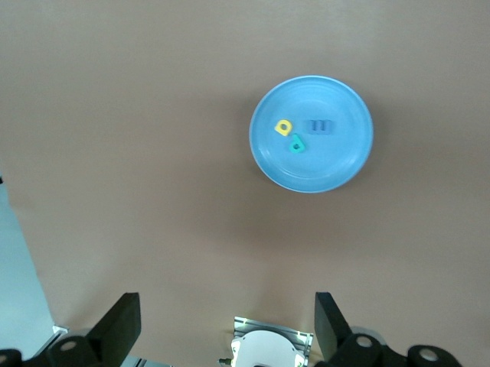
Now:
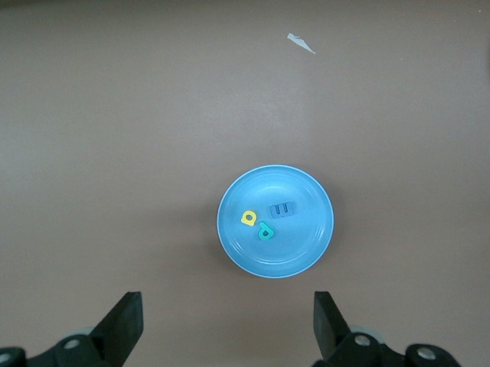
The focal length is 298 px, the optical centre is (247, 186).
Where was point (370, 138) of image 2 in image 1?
[446, 65]
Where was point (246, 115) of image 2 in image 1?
[307, 10]
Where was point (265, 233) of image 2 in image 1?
[296, 146]
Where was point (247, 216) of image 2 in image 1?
[282, 125]
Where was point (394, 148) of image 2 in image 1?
[470, 84]
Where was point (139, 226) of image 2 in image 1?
[177, 112]
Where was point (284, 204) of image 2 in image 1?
[322, 121]
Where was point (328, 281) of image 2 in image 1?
[346, 206]
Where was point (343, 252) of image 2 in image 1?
[369, 183]
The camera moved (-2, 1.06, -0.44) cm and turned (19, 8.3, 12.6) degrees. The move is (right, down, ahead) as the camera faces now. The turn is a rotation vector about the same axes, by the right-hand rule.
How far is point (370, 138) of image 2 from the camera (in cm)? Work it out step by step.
Same point in image 1: (446, 65)
Lens distortion: small
With the camera's turn undone = (446, 65) rotated by (-19, -8.3, -12.6) degrees = (359, 145)
Disparity in x = 359 − 370 = -11 px
Pixels from centre = 359 − 247 = 112 px
Depth = (focal length × move right − pixels from centre × move ahead) ÷ disparity = (298 × (-2) − 112 × (-0.44)) ÷ (-11) = (-596 − (-49.28)) ÷ (-11) = -546.72 ÷ (-11) = 49.7 cm
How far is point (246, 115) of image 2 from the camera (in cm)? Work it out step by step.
Same point in image 1: (307, 10)
Lens distortion: small
With the camera's turn undone = (307, 10) rotated by (-19, -8.3, -12.6) degrees = (234, 123)
Disparity in x = 234 − 246 = -12 px
Pixels from centre = 234 − 247 = -13 px
Depth = (focal length × move right − pixels from centre × move ahead) ÷ disparity = (298 × (-2) − (-13) × (-0.44)) ÷ (-12) = (-596 − 5.72) ÷ (-12) = -601.72 ÷ (-12) = 50.1 cm
